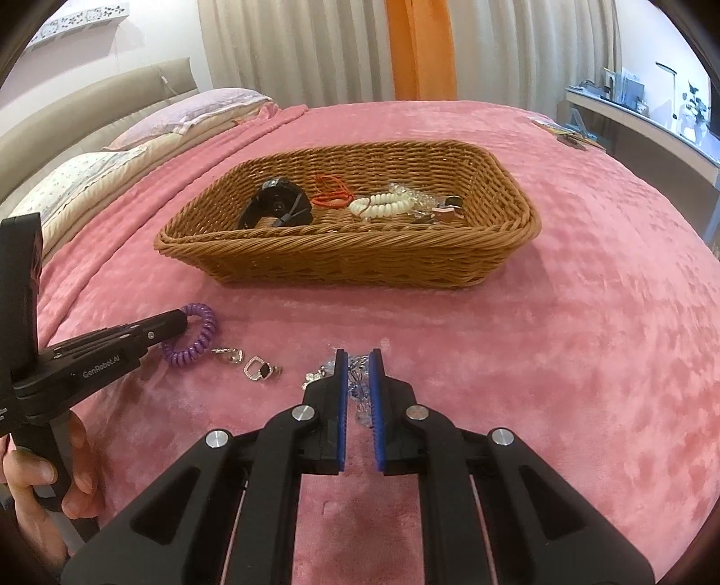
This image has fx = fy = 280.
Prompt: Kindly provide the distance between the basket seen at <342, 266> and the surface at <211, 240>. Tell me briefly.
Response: Close to 9cm.

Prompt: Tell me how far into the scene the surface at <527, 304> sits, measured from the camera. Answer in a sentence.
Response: It's roughly 17cm from the lens.

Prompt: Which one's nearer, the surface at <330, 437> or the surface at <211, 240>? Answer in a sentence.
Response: The surface at <330, 437> sits closer.

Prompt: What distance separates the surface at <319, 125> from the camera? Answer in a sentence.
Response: It's roughly 73cm from the lens.

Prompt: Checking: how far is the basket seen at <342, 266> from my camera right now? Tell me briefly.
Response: Maybe 18cm.

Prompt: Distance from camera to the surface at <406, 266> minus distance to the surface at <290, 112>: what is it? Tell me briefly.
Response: -83cm.

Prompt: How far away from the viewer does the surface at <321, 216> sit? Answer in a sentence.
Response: Its depth is about 26cm.

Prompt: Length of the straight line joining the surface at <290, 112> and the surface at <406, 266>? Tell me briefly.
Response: Around 117cm, point to point.

